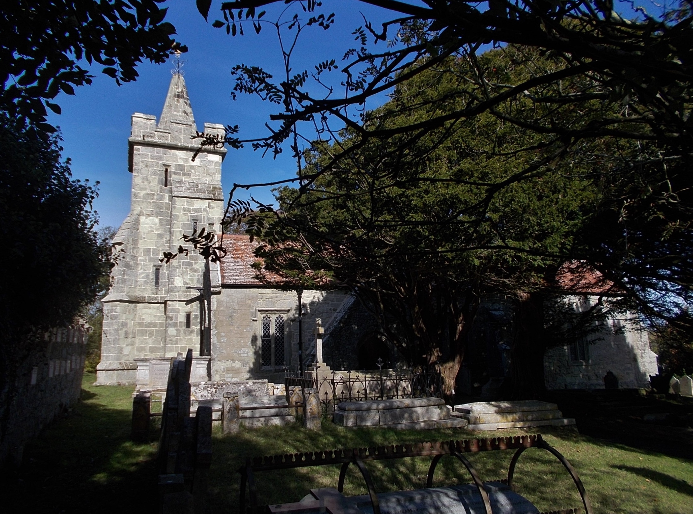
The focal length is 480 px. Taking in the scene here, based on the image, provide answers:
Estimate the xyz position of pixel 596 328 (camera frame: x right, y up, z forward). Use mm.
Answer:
(8547, -2453, 16594)

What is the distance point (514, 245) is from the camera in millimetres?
10016

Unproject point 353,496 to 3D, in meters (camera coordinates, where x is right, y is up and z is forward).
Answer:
(0.07, -2.45, 4.96)

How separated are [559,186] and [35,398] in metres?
11.4

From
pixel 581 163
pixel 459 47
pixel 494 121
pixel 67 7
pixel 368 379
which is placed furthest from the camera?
pixel 368 379

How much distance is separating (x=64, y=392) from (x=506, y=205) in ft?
39.2

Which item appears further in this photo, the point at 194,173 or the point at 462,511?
the point at 194,173

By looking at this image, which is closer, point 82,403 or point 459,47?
point 459,47

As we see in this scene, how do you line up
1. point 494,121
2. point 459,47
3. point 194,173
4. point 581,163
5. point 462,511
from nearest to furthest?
point 459,47 < point 462,511 < point 581,163 < point 494,121 < point 194,173

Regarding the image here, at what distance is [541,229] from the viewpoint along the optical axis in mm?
10664

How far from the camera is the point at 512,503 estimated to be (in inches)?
182

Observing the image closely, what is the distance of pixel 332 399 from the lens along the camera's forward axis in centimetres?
1284

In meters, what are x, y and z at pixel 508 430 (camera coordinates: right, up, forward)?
(3.49, -3.74, 10.41)

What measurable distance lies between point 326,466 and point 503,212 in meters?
6.41

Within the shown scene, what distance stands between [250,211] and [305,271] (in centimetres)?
981

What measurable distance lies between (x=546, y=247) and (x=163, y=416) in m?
8.15

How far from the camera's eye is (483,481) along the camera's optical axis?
6551 millimetres

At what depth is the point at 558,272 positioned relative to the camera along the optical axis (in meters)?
14.4

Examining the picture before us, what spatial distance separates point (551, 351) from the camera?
23688 mm

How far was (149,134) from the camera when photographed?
926 inches

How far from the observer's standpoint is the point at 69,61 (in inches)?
157

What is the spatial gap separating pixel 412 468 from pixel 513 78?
27.1ft

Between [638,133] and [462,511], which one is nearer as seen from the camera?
[638,133]
